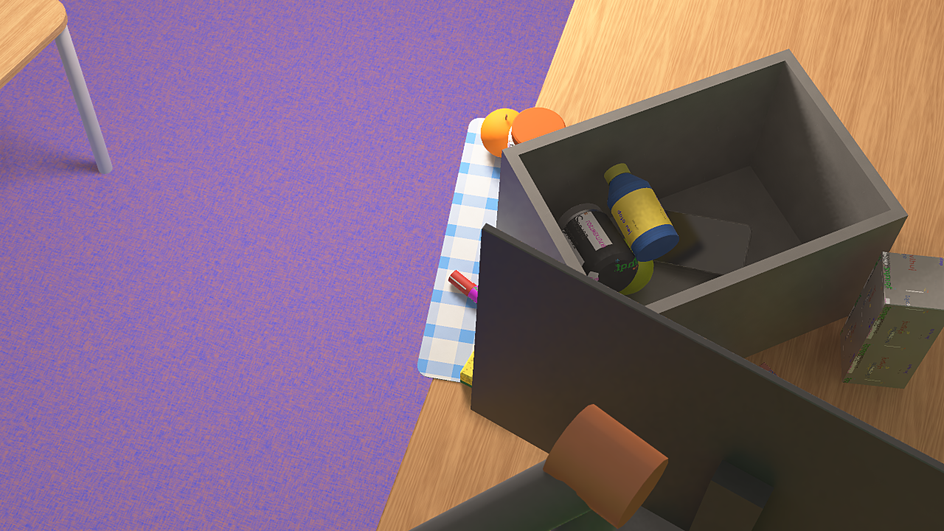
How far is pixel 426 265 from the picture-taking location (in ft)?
9.08

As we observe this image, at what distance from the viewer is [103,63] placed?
300.2 centimetres

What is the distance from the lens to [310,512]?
2502mm

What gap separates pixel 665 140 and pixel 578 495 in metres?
0.79

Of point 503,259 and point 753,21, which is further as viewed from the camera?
point 753,21

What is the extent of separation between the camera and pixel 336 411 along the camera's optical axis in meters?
2.60

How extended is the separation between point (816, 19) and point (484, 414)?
82.2 centimetres

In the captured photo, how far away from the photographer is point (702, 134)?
1.78m

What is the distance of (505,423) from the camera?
63.13 inches

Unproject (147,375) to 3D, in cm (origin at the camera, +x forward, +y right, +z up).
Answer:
(263.0, -59.2, -20.1)

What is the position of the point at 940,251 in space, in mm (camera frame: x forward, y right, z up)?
(1847, 601, 18)

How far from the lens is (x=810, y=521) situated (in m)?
1.38

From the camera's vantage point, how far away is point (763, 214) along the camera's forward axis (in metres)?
1.86

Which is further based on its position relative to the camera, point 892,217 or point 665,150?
point 665,150

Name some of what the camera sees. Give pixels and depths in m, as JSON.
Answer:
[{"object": "jar", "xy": [599, 246], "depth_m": 1.678}, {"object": "bottle", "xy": [639, 214], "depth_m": 1.670}]

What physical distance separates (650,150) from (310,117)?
4.324ft

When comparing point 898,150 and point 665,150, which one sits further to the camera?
point 898,150

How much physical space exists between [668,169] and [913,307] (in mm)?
374
